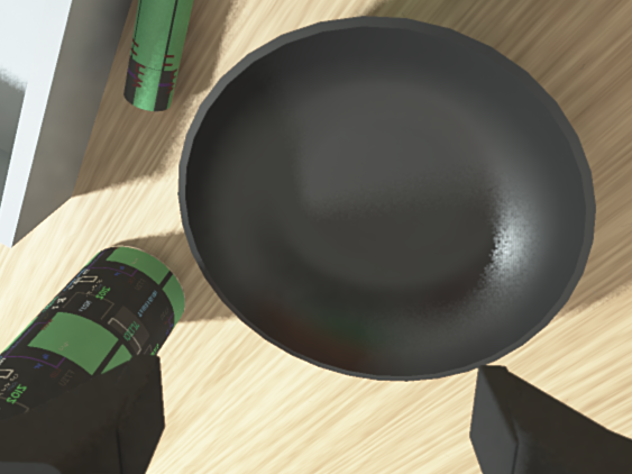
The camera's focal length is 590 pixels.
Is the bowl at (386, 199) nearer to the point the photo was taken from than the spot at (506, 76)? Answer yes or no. No
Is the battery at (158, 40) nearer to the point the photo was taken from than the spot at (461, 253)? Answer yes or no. Yes
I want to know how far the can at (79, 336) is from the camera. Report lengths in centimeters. The depth is 23.3 centimeters.
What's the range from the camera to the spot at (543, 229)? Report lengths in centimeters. Depth: 21.5 centimeters.
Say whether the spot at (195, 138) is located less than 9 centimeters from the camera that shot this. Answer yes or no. No
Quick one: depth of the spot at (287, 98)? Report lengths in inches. About 8.6 inches.
